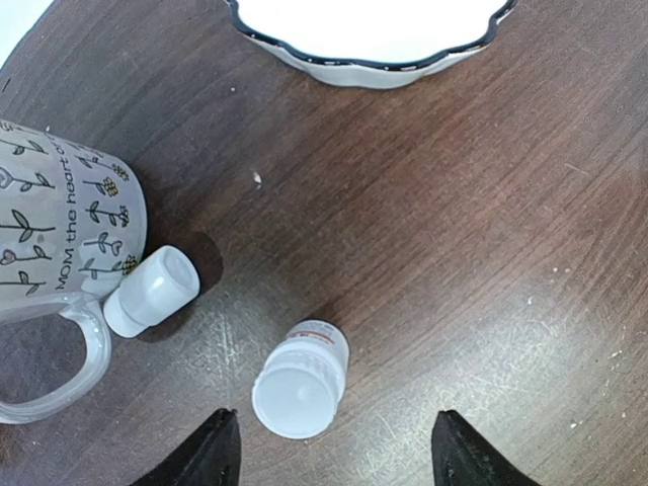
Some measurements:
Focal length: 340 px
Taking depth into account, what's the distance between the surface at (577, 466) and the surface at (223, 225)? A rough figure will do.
26 centimeters
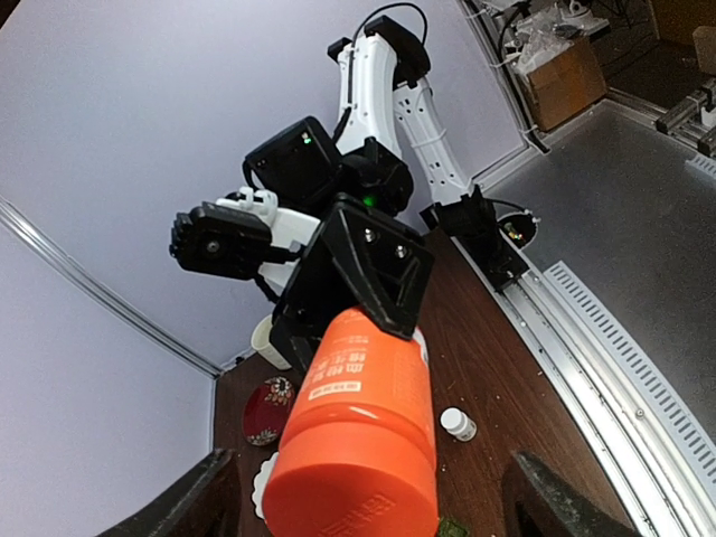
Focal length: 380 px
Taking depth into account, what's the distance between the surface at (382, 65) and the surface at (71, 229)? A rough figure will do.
76 centimeters
